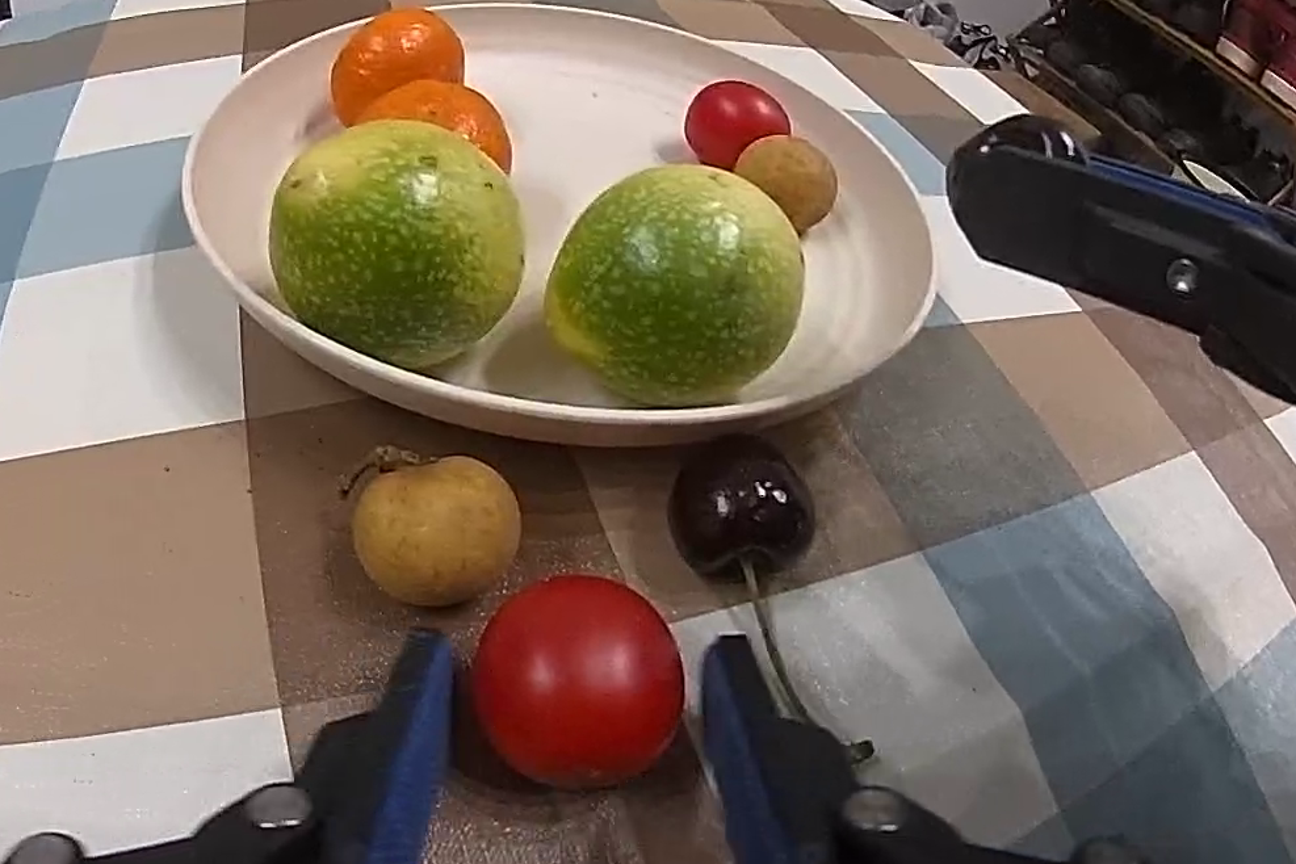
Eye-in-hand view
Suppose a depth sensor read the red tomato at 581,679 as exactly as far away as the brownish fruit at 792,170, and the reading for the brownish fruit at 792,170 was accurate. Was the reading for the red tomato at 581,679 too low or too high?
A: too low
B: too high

B

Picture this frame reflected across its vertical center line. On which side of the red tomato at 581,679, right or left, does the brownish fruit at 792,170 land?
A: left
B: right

A

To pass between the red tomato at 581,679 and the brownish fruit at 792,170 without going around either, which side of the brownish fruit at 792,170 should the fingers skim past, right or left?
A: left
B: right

A

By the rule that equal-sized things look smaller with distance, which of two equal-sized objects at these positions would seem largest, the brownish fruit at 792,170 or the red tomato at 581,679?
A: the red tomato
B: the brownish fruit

A

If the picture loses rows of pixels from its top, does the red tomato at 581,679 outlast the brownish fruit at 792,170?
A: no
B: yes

B

